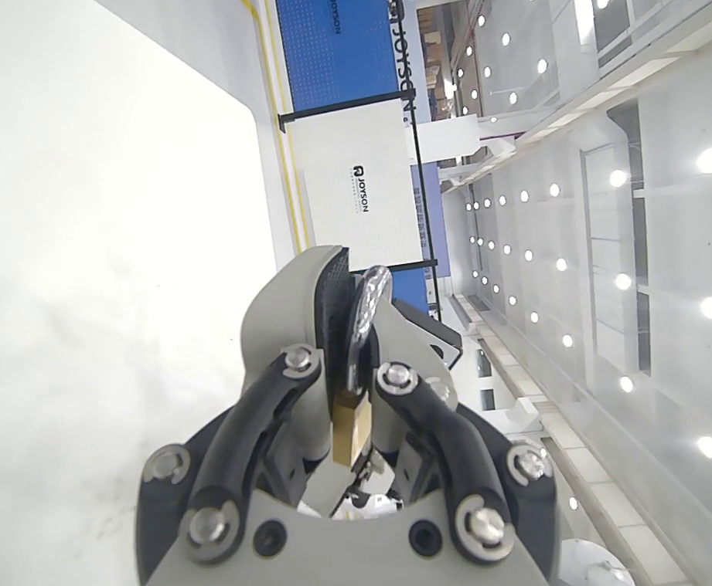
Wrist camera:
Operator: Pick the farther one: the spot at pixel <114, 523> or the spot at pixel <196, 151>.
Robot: the spot at pixel <196, 151>
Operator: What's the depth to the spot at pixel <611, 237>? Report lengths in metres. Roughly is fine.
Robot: 5.5 metres
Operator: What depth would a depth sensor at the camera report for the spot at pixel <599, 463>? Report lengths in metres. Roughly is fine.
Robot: 6.2 metres
